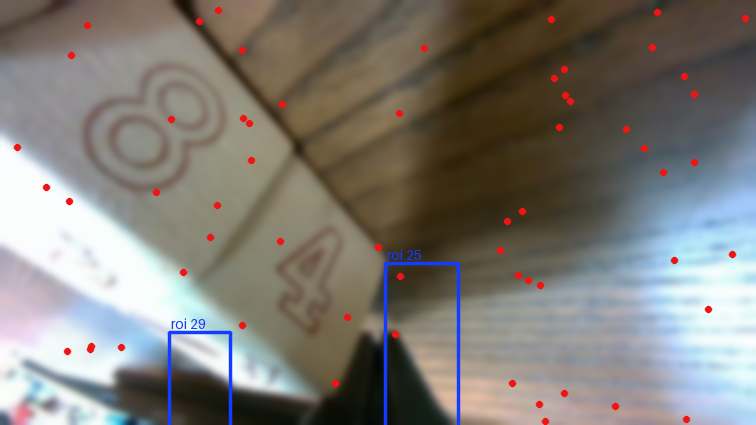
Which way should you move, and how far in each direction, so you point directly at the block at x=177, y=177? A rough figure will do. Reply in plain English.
Pointing the fingers straight at the block at x=177, y=177 calls for a shift of 1 inch left and 2 inches up.
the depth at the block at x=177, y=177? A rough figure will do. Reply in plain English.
Looking through the camera, the block at x=177, y=177 is about 2 inches away.
